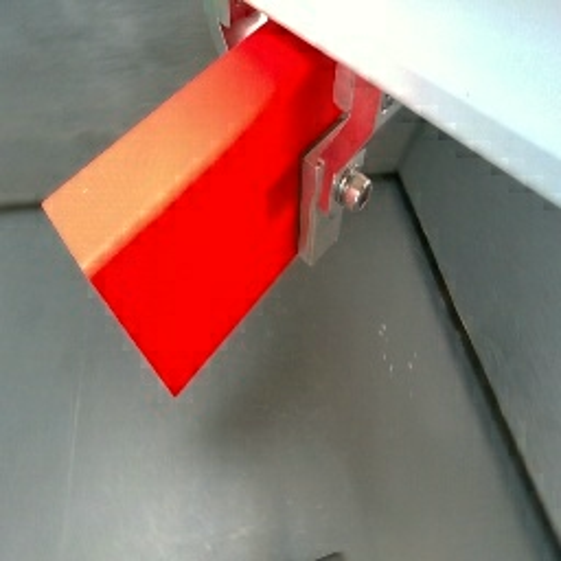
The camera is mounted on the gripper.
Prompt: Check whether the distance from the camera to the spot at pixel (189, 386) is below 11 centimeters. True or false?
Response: False

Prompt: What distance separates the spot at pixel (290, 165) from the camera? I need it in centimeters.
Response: 11.0 centimeters

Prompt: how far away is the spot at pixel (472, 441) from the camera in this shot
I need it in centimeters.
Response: 20.6 centimeters

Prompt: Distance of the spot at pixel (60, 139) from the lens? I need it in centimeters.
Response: 25.4 centimeters

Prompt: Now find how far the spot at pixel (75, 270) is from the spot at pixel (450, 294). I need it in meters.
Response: 0.267 meters

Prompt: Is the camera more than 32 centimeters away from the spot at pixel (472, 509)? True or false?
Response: False

